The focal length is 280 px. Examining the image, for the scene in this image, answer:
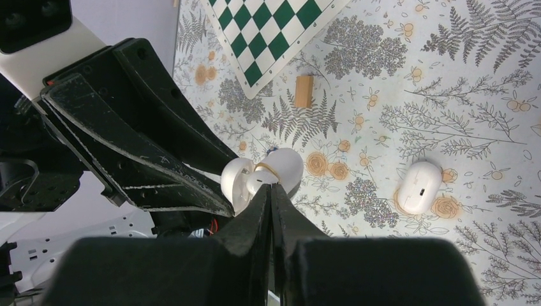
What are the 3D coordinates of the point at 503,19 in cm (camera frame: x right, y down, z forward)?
(24.6, -14.6, 29.1)

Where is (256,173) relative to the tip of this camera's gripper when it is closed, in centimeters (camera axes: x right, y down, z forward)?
(-0.9, -0.8, 1.5)

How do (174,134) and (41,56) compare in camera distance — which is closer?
(41,56)

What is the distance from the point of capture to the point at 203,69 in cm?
63.0

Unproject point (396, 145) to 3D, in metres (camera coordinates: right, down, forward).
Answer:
(0.165, -0.015, 0.369)

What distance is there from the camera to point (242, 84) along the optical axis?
549 mm

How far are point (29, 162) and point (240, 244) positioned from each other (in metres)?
0.257

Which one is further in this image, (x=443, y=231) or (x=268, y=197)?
(x=443, y=231)

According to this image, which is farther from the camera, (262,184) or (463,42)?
(463,42)

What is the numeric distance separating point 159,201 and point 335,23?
365mm

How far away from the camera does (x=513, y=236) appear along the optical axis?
0.296 metres

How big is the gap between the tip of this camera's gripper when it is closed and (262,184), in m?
0.007

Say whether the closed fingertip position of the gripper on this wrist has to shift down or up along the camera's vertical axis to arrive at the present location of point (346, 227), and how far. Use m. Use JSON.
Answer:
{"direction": "down", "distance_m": 0.091}

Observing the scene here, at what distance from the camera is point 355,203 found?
1.348 feet

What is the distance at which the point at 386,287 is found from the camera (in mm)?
30

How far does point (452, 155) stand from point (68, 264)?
0.380 metres

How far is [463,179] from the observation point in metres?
0.322

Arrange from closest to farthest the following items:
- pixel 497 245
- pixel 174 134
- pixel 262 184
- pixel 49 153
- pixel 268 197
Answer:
pixel 268 197
pixel 262 184
pixel 174 134
pixel 49 153
pixel 497 245

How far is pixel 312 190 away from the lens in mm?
459

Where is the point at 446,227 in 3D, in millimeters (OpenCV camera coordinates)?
(213, 88, 335)

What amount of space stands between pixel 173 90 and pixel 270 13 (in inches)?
14.68

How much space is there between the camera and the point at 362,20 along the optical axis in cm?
38.9

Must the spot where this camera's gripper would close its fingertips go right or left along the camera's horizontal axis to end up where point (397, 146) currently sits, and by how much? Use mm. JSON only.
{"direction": "right", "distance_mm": 167}

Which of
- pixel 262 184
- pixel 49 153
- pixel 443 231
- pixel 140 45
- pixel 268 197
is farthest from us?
pixel 443 231

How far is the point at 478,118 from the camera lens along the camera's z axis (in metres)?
0.309

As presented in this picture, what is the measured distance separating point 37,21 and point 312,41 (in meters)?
0.369

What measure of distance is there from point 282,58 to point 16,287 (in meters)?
0.517
